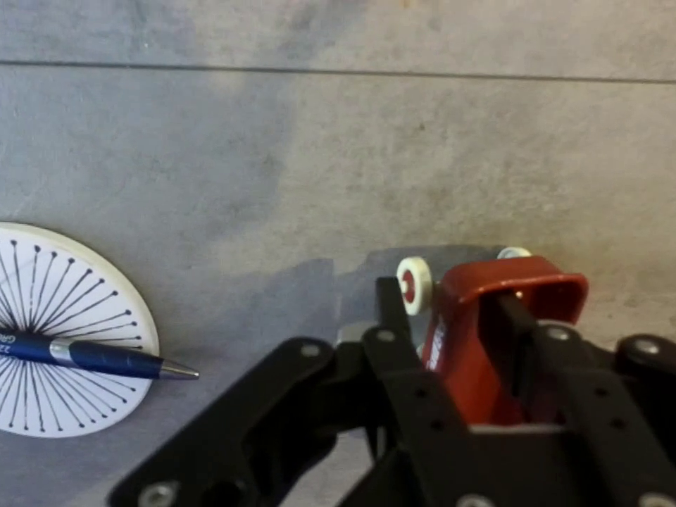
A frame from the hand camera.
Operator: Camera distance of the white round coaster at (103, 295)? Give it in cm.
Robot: Its depth is about 20.9 centimeters.
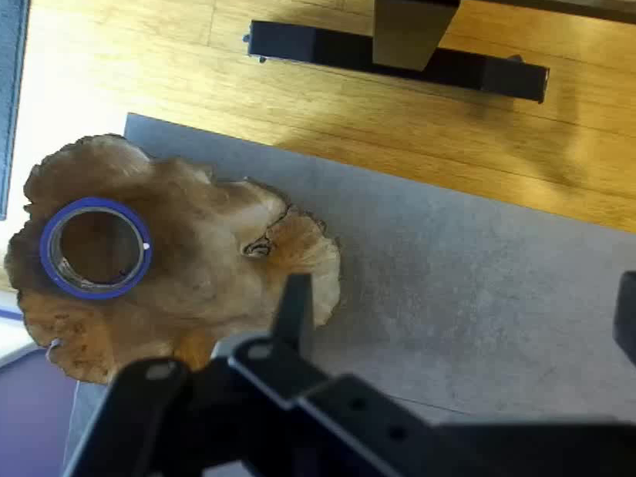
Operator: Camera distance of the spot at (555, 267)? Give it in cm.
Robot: Its depth is about 55.1 centimeters.
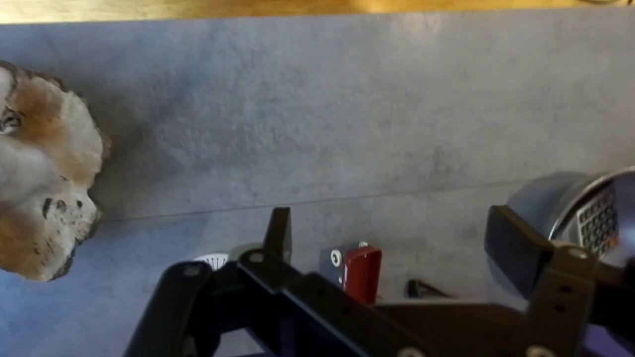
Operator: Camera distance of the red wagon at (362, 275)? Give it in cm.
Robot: Its depth is about 45.1 centimeters.
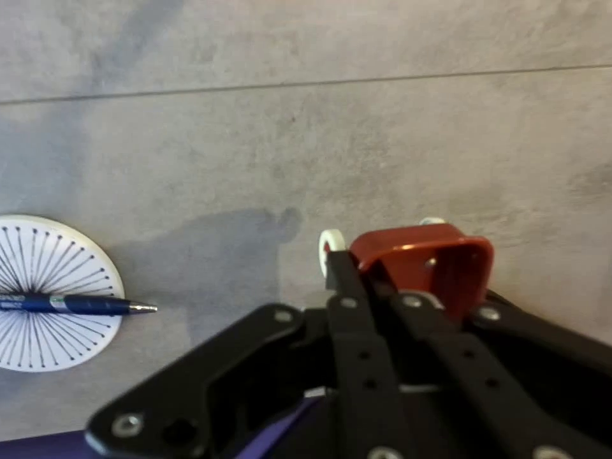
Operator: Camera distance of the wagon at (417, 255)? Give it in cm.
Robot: Its depth is about 16.8 centimeters.
